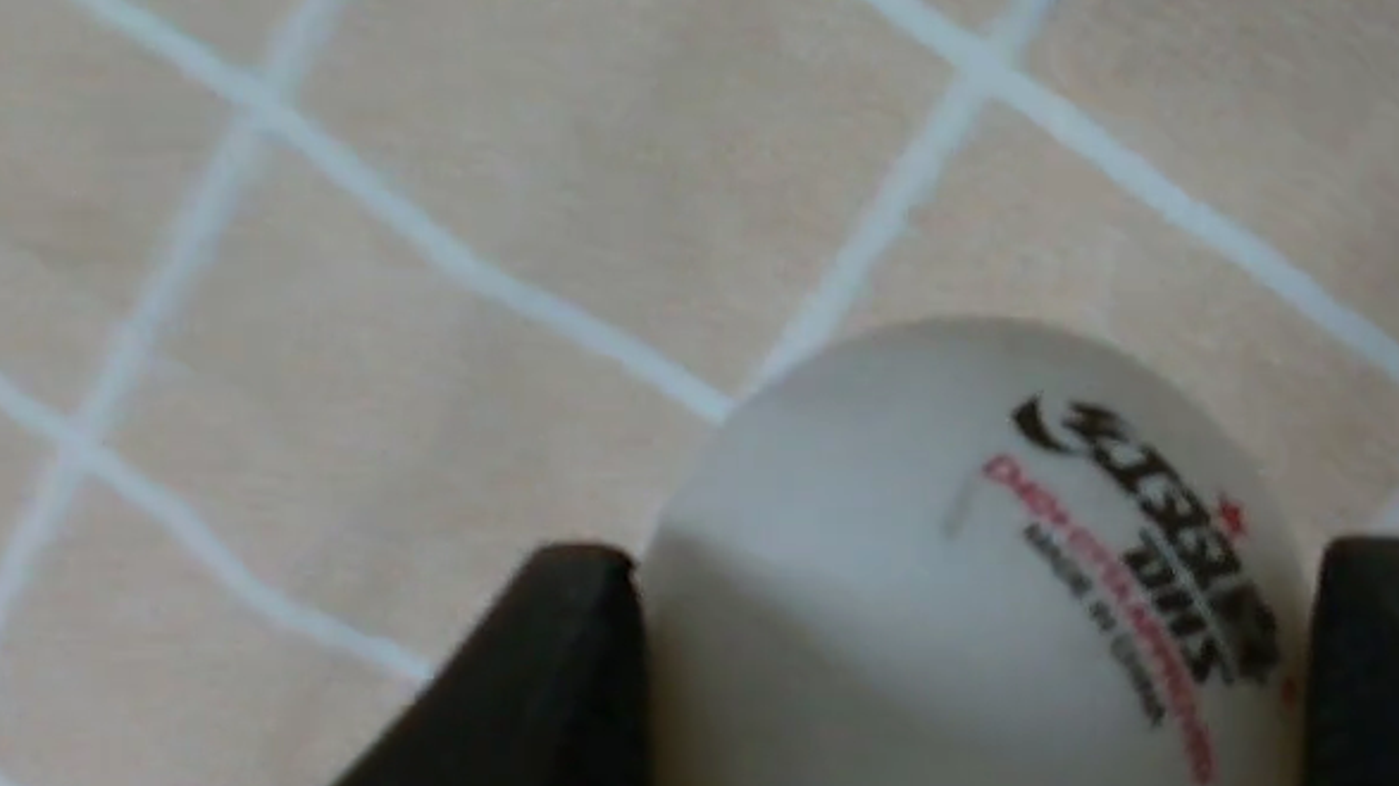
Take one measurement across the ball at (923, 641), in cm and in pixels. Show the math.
True size ≈ 3.4 cm
Opposite edges: (649, 641), (1302, 641)
Size in the image = 1302 − 649 = 653 px
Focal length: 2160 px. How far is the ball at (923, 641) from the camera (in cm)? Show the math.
Depth = focal length × true size ÷ size in the image = 2160 × 3.4 ÷ 653 = 11.2 cm
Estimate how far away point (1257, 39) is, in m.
0.167
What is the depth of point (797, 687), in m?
0.107
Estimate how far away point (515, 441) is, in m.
0.189
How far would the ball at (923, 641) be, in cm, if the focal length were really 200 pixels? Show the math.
Depth = focal length × true size ÷ size in the image = 200 × 3.4 ÷ 653 = 1.0 cm
